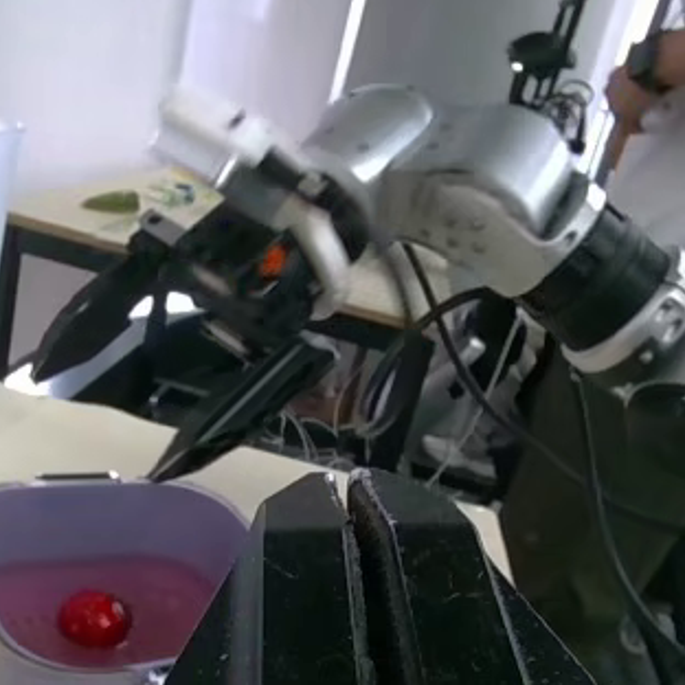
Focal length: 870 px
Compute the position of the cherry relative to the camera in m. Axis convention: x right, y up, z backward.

-0.076, -0.083, -0.394

